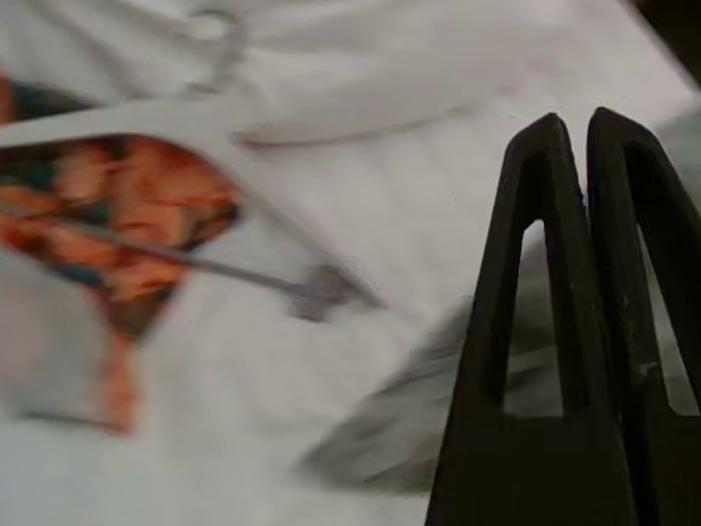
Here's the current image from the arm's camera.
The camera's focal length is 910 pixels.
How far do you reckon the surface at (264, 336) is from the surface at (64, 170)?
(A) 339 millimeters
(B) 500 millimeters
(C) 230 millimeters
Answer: (C) 230 millimeters
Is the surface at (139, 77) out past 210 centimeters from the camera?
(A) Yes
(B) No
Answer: (B) No
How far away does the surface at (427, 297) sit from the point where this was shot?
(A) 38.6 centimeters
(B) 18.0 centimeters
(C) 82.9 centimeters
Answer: (C) 82.9 centimeters
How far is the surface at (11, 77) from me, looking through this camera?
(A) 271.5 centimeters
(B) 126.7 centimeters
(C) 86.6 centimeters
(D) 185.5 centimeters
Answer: (C) 86.6 centimeters
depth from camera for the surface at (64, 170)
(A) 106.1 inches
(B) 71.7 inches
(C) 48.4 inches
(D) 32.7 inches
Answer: (D) 32.7 inches
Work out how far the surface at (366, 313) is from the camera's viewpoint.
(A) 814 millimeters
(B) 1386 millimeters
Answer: (A) 814 millimeters
